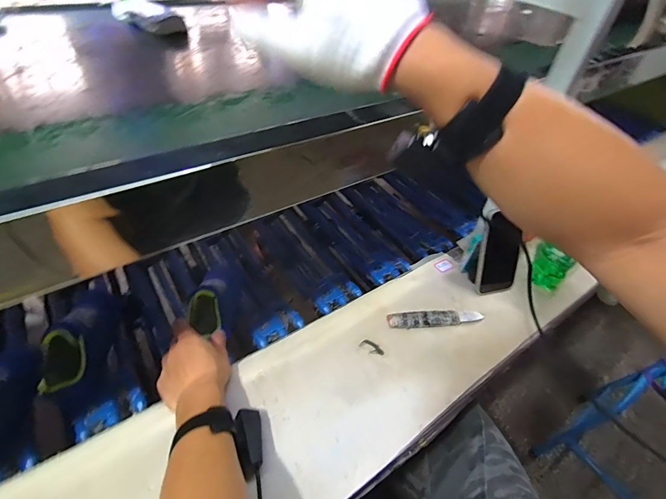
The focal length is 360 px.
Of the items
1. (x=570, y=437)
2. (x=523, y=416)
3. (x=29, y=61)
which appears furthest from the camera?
(x=523, y=416)

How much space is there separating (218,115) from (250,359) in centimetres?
35.5

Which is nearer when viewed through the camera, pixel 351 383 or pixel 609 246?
pixel 609 246

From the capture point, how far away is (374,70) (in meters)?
0.259

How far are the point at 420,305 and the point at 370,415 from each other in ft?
0.694

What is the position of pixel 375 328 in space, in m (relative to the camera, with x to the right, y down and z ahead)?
(0.070, 0.131, 0.590)

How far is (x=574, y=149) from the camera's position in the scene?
267mm

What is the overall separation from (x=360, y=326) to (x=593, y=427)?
3.842 ft

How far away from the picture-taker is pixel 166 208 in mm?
719

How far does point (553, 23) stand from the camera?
1.508ft

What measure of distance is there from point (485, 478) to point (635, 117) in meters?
1.461

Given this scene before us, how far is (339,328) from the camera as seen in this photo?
58.5 centimetres

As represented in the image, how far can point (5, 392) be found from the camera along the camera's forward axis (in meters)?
0.491

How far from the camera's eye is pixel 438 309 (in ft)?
2.037

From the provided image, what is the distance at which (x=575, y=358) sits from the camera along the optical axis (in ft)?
4.649

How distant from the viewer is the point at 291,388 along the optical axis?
518 millimetres

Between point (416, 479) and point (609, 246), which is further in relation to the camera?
point (416, 479)

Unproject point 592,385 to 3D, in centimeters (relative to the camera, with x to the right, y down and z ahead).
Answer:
(100.4, 52.7, 138.4)

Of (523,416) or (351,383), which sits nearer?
(351,383)

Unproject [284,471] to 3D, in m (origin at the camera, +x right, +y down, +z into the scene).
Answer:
(-0.060, 0.272, 0.440)

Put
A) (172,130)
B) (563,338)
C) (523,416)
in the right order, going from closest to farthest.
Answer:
(172,130)
(523,416)
(563,338)

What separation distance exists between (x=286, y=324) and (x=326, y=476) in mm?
275

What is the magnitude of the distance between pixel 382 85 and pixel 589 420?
1476 millimetres
